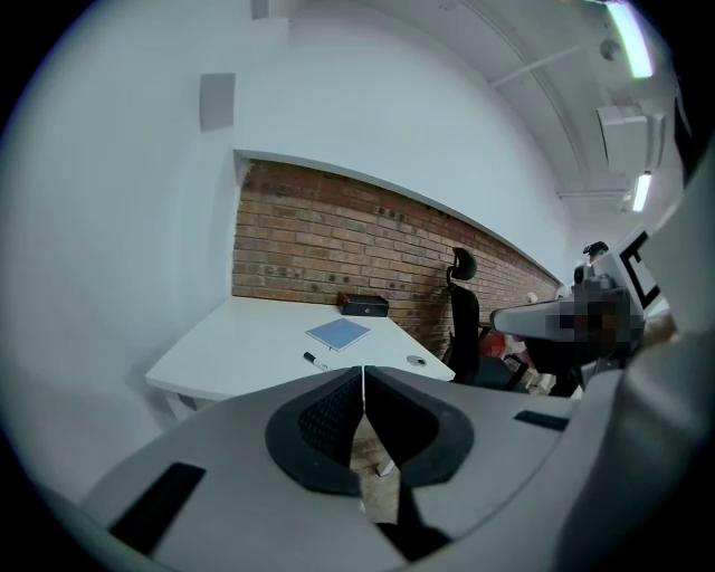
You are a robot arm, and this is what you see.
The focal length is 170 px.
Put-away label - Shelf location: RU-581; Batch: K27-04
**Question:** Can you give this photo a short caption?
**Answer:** A robot gripper faces a white desk holding a few items in a room with white walls and a stretch of exposed brick.

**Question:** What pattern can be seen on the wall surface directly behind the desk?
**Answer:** It has rows of reddish-brown bricks with visible mortar lines between them.

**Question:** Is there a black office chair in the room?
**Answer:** Yes, there is.

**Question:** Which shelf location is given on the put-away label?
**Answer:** The shelf location is RU-581.

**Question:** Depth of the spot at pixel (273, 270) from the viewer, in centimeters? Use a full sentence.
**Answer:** The distance between the lens and the spot at pixel (273, 270) is 78.6 cm.

